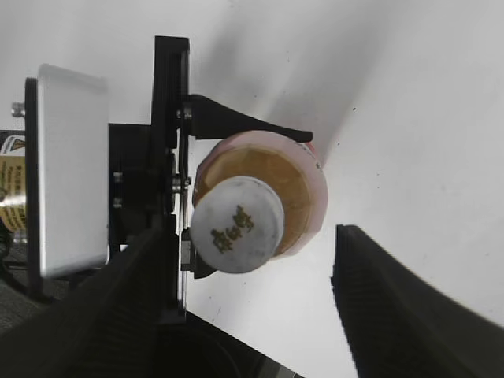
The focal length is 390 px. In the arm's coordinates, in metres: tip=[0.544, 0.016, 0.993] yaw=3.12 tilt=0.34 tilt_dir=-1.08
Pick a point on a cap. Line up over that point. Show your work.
Cap: at (236, 224)
Where the gripper would land: (250, 255)
Gap right in the image ~ 0.000 m
Gap up in the image ~ 0.015 m
Image right, in the arm's axes = (cos(yaw), sin(yaw)) = (cos(3.12), sin(3.12)) = (-1.000, 0.022)
Image up, in the arm's axes = (-sin(yaw), cos(yaw)) = (-0.022, -1.000)
Move = gap right * image right + gap up * image up = 0.000 * (-1.000, 0.022) + 0.015 * (-0.022, -1.000) = (0.000, -0.015) m
Goal = tip + move = (0.544, 0.016) + (0.000, -0.015) = (0.544, 0.001) m
Distance to move = sqrt(0.000**2 + (-0.015)**2) = 0.015 m
Lined up before moving (within 0.02 m)? 0.015 < 0.02, so yes
